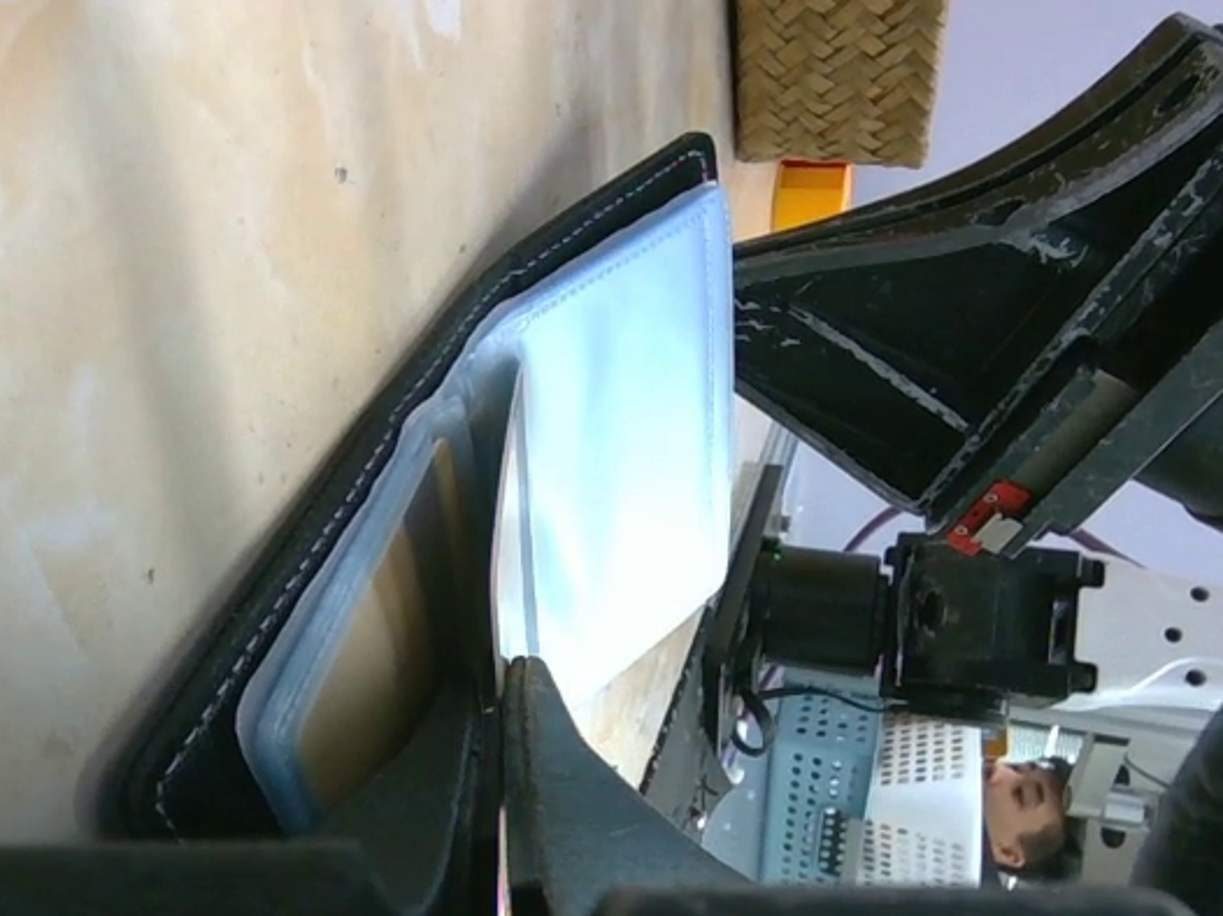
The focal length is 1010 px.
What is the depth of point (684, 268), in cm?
18.2
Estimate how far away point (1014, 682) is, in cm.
43.6
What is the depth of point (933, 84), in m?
0.303
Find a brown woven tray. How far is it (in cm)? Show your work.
Location: (835, 49)
Edges: (738, 80), (935, 80)
Apparent span = 935 - 738 = 197 px
True span: about 5.9 cm
Distance = focal length * true span / apparent span = 1010 * 5.9 / 197 = 30.2 cm
